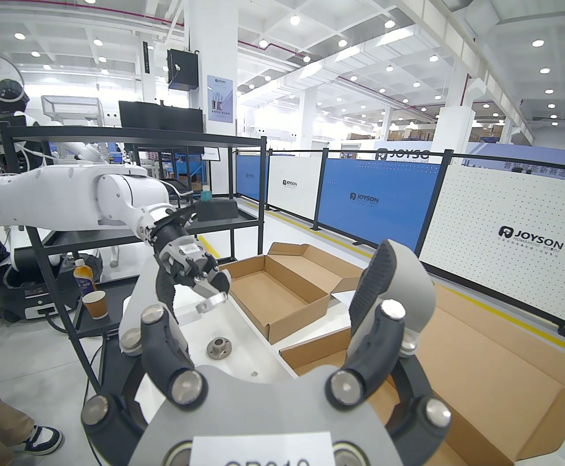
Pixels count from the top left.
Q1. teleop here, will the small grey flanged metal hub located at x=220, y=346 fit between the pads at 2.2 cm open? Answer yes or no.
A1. No.

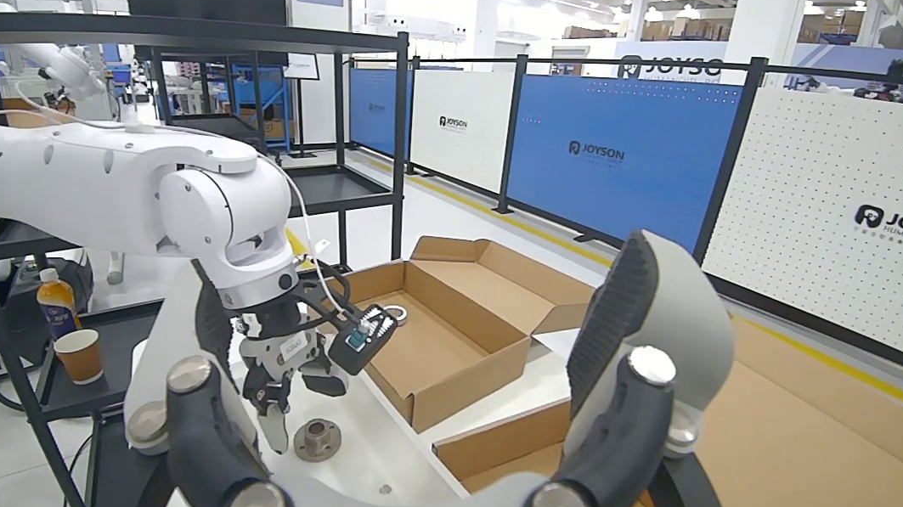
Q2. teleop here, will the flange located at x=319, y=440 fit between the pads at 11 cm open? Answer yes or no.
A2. Yes.

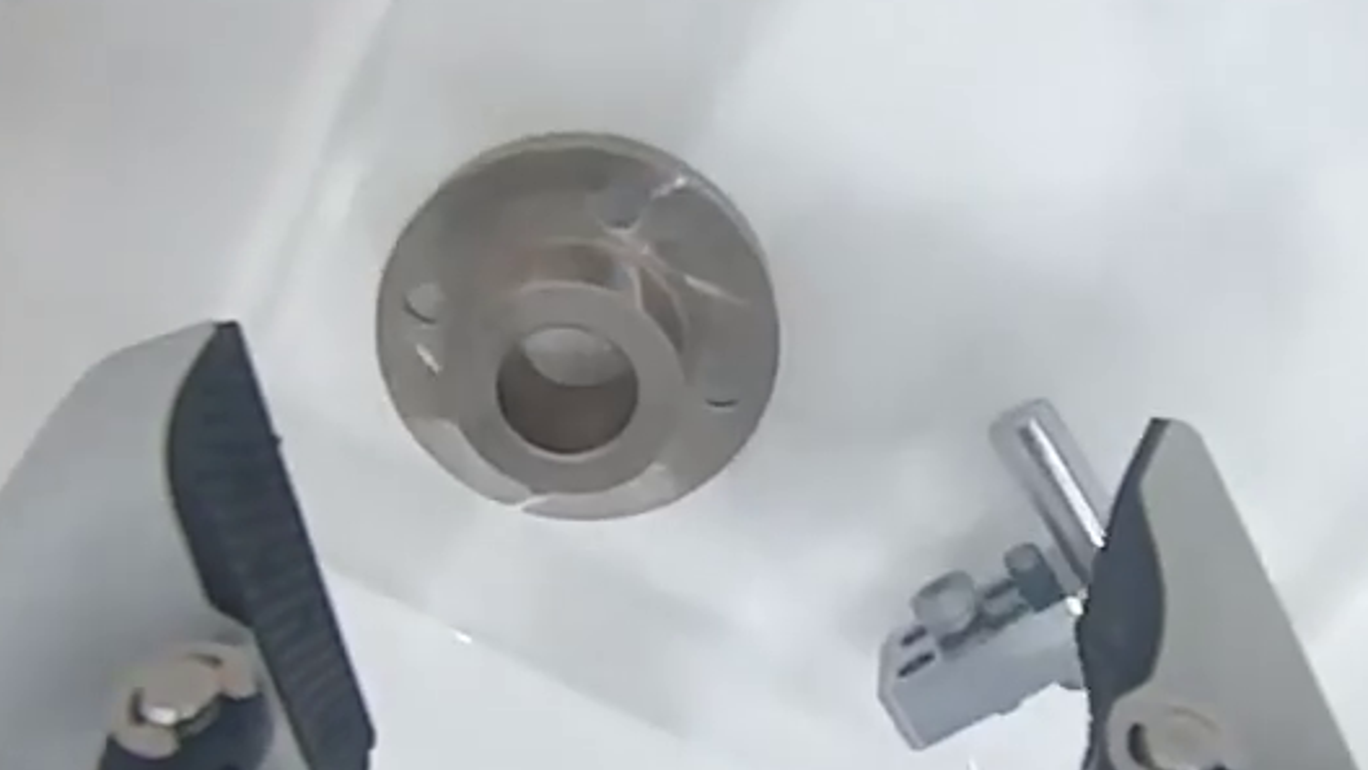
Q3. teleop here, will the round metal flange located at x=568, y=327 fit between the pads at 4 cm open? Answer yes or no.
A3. No.

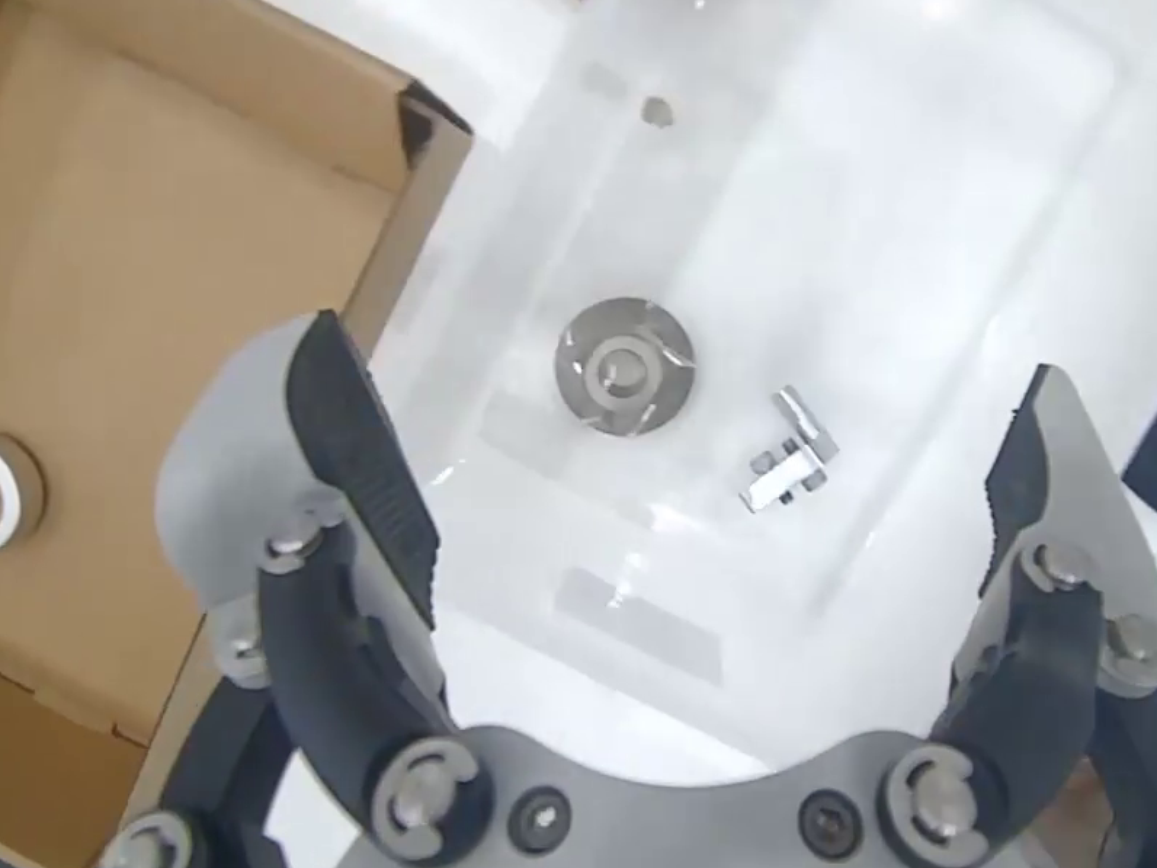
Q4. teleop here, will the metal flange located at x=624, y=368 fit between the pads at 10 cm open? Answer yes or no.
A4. Yes.

